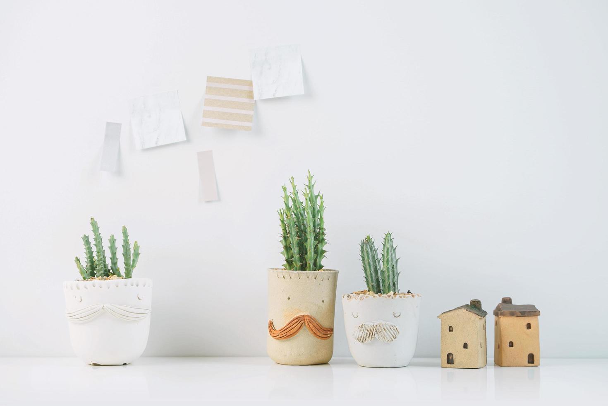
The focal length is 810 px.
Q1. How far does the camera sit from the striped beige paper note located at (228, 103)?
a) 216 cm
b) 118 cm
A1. b)

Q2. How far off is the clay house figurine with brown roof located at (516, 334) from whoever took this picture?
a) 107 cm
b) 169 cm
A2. a)

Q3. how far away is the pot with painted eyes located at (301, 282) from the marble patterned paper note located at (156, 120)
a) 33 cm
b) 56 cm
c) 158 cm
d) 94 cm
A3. a)

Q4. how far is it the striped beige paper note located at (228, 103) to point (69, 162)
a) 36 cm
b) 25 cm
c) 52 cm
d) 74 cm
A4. b)

